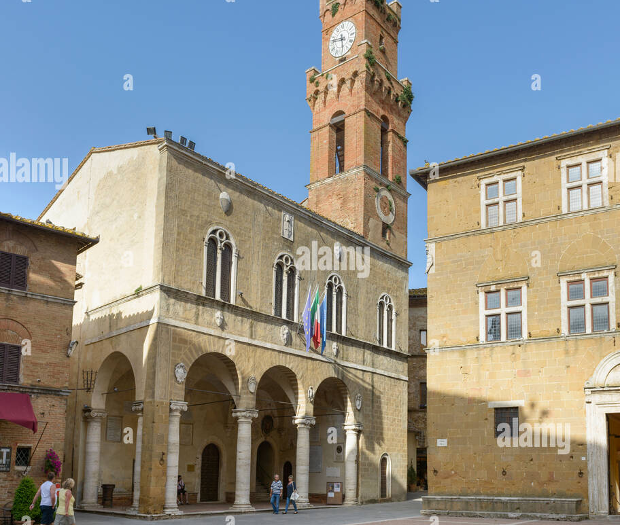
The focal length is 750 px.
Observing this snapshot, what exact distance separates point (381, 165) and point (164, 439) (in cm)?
2588

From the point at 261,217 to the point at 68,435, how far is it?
1264cm

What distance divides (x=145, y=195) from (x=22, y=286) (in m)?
6.79

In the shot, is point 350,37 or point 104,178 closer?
point 104,178

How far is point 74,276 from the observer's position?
25.7 metres

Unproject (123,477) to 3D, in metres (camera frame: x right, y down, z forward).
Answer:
(-8.01, 9.23, 32.15)

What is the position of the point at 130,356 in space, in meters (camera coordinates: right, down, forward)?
(-6.70, 3.52, 28.20)

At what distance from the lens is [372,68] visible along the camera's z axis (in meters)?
45.9

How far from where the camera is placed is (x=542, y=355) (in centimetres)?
2472

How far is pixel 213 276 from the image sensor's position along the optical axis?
29915 mm

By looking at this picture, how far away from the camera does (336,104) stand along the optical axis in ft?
154

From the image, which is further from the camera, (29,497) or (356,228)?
(356,228)

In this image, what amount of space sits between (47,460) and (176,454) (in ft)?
16.6

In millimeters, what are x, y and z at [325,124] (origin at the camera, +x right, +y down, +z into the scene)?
(965, -8588, 47109)

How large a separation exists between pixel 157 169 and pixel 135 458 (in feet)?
37.0

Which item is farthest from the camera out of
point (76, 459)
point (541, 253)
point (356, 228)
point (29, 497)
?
point (356, 228)

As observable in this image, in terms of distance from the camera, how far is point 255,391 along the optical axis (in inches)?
1230

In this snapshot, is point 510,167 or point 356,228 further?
point 356,228

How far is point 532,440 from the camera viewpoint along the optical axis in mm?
24326

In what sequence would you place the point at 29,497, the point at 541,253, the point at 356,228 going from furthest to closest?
the point at 356,228 > the point at 541,253 > the point at 29,497

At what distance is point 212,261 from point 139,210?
11.3 ft

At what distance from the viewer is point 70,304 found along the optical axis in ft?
82.4

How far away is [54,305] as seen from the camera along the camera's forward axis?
2467 centimetres
